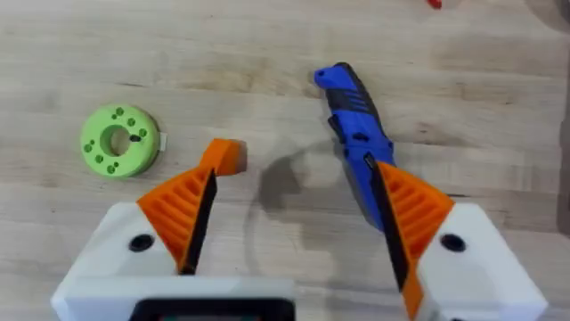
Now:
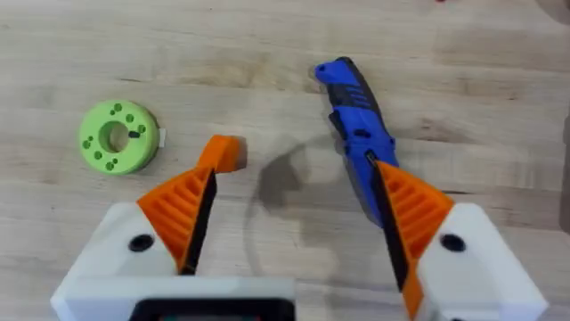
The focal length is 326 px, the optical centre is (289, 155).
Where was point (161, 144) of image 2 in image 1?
[162, 148]
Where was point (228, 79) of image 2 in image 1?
[228, 84]
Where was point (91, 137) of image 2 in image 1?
[92, 141]
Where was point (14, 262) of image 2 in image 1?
[13, 266]
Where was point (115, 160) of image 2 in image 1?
[116, 164]
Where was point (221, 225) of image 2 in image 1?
[221, 228]
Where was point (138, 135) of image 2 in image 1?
[139, 138]
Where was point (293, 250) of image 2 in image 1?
[293, 253]
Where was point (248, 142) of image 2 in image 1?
[248, 145]
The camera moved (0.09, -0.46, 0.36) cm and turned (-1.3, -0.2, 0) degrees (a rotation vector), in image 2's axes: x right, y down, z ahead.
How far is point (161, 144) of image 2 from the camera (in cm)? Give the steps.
Same point in image 1: (162, 148)
Lens distortion: small
Without the rotation = (162, 148) rotated by (1.3, 0.2, 0) degrees = (163, 141)
Disparity in y = 141 − 144 = -3 px, too small to triangulate
Depth by eye ≈ 39.8 cm
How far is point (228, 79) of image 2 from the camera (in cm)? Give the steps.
Same point in image 1: (228, 84)
Lens distortion: small
Without the rotation = (228, 84) rotated by (1.3, 0.2, 0) degrees = (229, 76)
Disparity in y = 76 − 79 = -3 px, too small to triangulate
Depth by eye ≈ 39.6 cm
